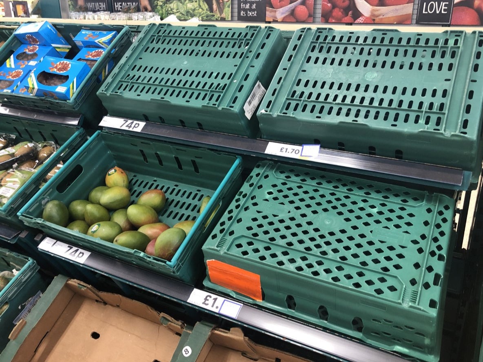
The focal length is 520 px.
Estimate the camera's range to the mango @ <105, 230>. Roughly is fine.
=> Approx. 1.6 m.
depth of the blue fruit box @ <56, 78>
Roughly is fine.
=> Approx. 1.8 m.
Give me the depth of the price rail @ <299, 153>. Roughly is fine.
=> Approx. 1.4 m.
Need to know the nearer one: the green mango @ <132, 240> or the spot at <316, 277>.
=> The spot at <316, 277>.
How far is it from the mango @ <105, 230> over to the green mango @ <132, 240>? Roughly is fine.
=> Approx. 0.1 m.
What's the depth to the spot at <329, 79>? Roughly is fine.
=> Approx. 1.4 m.
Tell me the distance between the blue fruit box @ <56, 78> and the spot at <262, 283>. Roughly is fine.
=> Approx. 1.1 m.
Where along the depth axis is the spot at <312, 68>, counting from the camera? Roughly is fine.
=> Approx. 1.5 m.
